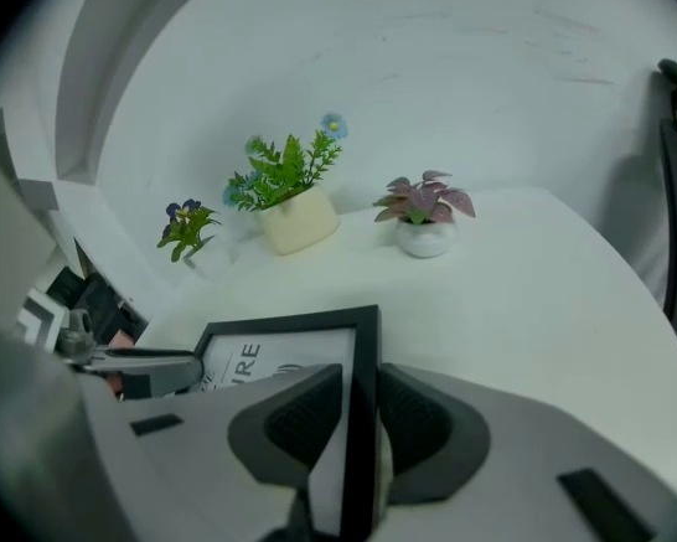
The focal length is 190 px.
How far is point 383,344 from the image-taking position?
0.132 metres

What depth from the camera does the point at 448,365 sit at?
103mm

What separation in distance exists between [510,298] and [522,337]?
3.6cm

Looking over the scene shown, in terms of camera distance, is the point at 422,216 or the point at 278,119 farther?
the point at 278,119

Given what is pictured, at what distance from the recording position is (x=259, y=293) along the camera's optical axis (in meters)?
0.247

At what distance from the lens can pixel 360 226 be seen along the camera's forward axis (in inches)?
11.19

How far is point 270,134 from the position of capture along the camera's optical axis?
28.9 centimetres

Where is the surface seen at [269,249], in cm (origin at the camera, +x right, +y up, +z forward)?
(-12.9, 3.9, 34.2)

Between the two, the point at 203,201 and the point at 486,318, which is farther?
the point at 203,201

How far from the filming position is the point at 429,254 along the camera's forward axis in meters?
0.173

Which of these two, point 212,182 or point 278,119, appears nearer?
point 278,119

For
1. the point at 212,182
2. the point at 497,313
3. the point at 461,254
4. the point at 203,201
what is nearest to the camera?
the point at 497,313

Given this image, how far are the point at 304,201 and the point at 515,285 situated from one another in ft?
0.878

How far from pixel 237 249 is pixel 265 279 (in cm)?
20.2

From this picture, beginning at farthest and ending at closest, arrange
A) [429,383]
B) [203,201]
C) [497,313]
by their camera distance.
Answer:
[203,201], [497,313], [429,383]

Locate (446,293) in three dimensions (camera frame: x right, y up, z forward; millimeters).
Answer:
(92, -19, 143)

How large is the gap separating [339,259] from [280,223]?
0.351 ft

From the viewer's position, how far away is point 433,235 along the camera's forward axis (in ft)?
0.503

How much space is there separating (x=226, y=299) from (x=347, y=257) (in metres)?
0.200

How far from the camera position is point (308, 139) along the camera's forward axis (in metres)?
0.285

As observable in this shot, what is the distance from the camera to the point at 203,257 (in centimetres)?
30.5

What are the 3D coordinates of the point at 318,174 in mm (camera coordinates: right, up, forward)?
(-32, 144, 261)

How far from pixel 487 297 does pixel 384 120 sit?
0.935ft
